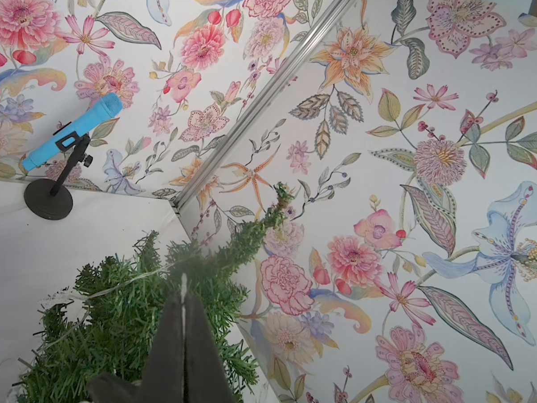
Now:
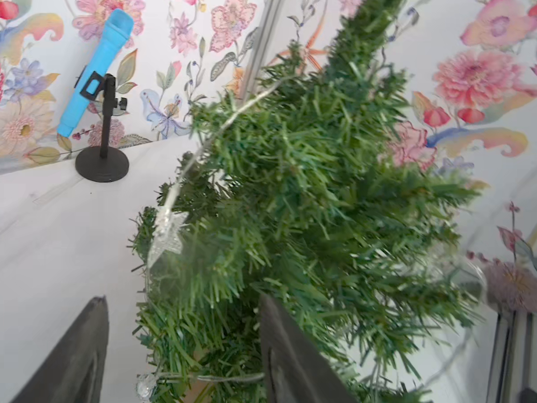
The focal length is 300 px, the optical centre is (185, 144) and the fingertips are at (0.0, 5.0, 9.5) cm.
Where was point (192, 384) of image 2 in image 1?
out of view
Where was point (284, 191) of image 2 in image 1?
[140, 346]
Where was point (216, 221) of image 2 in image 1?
[103, 335]
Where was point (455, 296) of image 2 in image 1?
out of view
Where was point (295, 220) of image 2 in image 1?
[143, 364]
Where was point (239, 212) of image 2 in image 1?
[116, 339]
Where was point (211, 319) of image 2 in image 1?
out of view
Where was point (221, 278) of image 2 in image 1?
[85, 382]
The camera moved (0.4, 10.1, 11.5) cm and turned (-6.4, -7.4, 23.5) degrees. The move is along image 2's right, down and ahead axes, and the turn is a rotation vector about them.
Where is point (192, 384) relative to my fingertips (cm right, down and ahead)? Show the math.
Same point in image 1: out of view, so can't triangulate
Estimated depth ≈ 21.1 cm
Right of the camera ≈ 0.5 cm
Down from the camera ≈ 15.8 cm
From the fingertips = (right, down, depth) - fingertips = (0.5, 15.8, 21.1) - (0.0, 5.0, 9.5) = (0.5, 10.8, 11.6) cm
Would closing now pinch that exact spot? no
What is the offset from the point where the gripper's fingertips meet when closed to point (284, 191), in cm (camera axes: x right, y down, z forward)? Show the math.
Same point in image 1: (140, 346)
Lens distortion: small, but non-square pixels can throw off triangulation
Estimated depth ≈ 14.5 cm
Right of the camera ≈ 4.8 cm
Down from the camera ≈ 2.1 cm
From the fingertips = (right, down, depth) - fingertips = (4.8, 2.1, 14.5) - (0.0, 5.0, 9.5) = (4.8, -2.9, 5.0) cm
Would closing now pinch that exact spot? no
